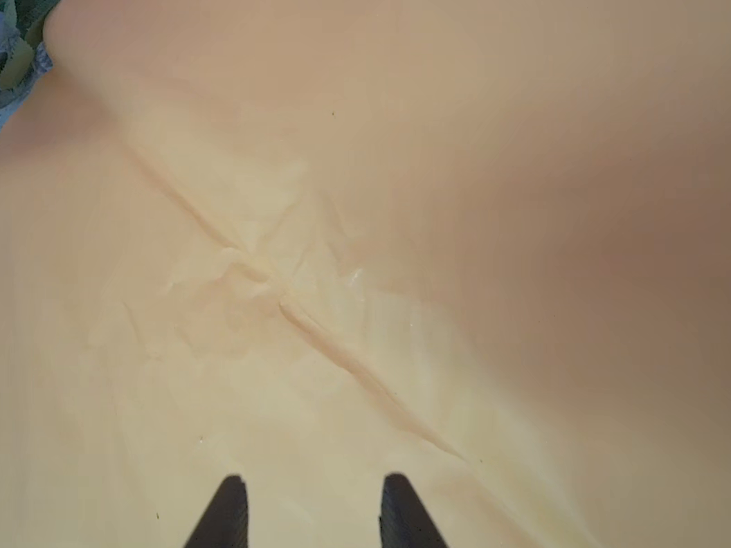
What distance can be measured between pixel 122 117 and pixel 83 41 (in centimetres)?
10.1

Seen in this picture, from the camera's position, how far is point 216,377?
243mm

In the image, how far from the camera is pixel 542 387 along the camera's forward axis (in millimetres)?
183

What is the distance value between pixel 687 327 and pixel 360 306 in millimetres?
118

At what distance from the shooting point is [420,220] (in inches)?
8.25

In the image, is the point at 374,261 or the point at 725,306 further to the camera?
the point at 374,261

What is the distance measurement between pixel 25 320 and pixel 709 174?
0.403 m

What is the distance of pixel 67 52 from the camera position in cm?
35.7

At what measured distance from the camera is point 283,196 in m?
0.240

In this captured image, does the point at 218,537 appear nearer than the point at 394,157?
Yes

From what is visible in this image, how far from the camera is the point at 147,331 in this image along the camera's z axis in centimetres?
26.8

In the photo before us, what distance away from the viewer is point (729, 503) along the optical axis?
0.159m

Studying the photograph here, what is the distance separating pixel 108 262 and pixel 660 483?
11.84 inches

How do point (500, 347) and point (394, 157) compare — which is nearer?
point (500, 347)

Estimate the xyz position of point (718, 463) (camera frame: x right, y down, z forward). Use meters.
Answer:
(0.107, 0.054, 0.161)

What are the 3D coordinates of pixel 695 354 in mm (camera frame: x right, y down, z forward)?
(105, 24, 167)

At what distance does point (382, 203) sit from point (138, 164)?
0.181 metres

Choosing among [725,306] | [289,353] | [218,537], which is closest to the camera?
[218,537]

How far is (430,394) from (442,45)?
0.147 meters

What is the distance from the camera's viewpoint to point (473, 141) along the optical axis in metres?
0.205

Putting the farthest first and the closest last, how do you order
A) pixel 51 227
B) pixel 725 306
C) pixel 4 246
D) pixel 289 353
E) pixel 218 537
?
pixel 4 246 > pixel 51 227 > pixel 289 353 > pixel 725 306 > pixel 218 537

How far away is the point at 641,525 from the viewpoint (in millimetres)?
167

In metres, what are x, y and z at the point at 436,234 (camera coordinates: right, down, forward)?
(0.029, -0.017, 0.206)
